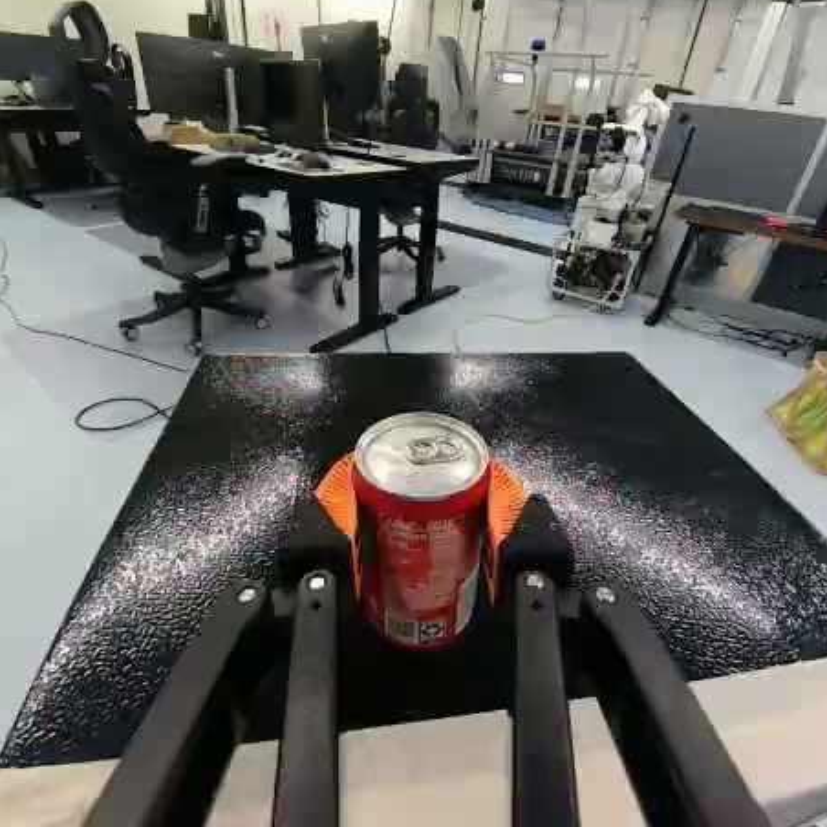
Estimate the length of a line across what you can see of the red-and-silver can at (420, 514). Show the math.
Real span ~ 10.8 cm
Edges: (420, 412), (420, 646)
Span in pixels = 646 - 412 = 234 px
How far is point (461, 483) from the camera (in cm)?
16.1
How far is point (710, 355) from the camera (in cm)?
242.3
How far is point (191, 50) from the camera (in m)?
2.035
